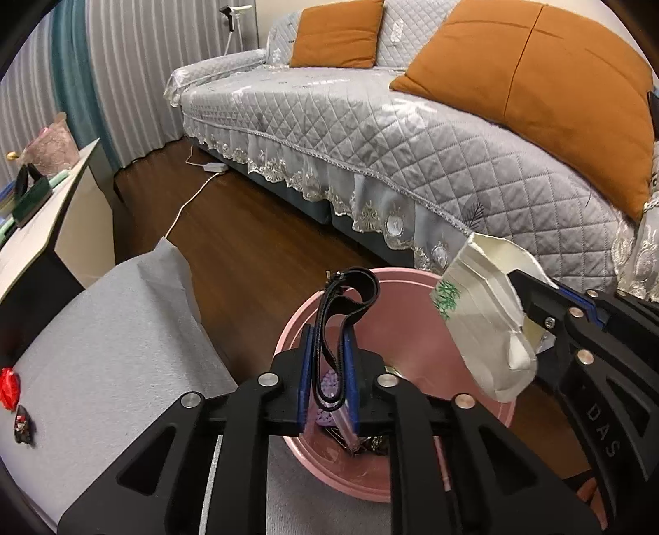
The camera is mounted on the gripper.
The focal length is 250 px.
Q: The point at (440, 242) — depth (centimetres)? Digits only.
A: 39.8
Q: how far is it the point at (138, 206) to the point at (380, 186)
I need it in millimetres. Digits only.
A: 1178
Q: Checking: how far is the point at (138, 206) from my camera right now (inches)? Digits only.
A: 37.9
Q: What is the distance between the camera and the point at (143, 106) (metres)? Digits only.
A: 1.220
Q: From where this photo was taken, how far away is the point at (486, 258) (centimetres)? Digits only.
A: 12.1
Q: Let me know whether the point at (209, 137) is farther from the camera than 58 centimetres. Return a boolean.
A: true
